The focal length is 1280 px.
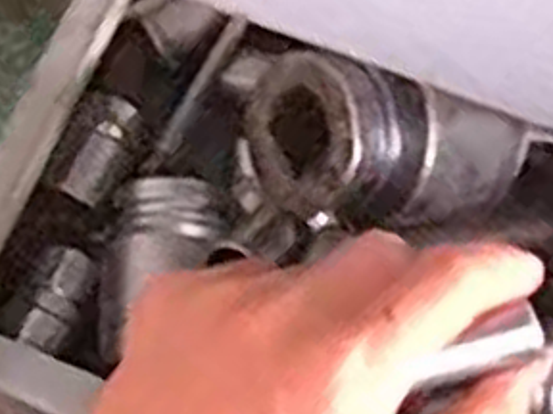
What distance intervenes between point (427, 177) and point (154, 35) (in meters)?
0.109

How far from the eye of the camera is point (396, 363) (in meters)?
0.298

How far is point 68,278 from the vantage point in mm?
392

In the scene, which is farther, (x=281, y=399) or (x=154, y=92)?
(x=154, y=92)

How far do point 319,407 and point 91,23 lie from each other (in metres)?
0.150

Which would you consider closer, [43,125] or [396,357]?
[396,357]

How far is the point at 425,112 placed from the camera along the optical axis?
34.3cm

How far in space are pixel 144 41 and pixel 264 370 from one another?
15.5 cm

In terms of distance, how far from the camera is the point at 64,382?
35.8 centimetres

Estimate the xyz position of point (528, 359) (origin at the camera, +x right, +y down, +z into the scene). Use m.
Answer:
(0.064, 0.039, 0.334)

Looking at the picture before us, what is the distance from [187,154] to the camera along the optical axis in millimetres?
412

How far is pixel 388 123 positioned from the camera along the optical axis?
13.51 inches

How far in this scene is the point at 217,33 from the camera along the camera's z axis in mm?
416

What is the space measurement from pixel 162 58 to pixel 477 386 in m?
0.154

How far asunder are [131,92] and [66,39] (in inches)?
1.67

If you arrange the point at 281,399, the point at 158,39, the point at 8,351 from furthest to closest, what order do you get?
1. the point at 158,39
2. the point at 8,351
3. the point at 281,399

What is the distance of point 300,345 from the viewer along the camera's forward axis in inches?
11.38

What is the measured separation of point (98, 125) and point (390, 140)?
10.6 cm

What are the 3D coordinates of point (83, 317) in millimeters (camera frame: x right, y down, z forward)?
(-59, 34, 390)

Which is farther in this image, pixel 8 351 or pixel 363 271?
pixel 8 351

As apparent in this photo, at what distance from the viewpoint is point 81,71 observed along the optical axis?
14.74 inches

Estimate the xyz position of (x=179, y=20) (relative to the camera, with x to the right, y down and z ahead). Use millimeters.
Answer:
(-32, -61, 416)

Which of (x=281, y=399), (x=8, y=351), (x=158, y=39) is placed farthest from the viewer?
(x=158, y=39)
